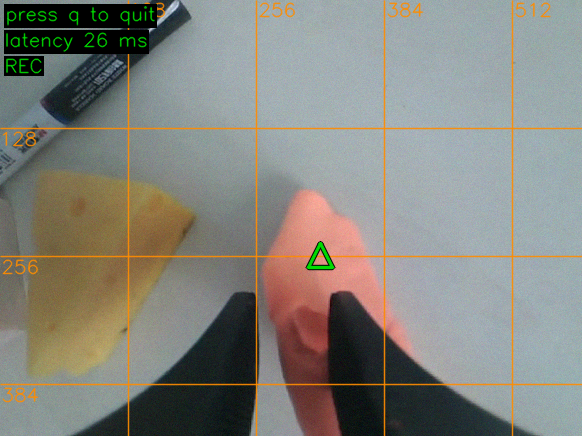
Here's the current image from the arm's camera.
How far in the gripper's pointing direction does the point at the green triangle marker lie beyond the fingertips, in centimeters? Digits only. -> 3.1
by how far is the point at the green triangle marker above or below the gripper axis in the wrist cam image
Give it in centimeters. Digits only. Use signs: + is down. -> -0.5
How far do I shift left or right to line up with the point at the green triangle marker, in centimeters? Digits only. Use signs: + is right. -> +0.9
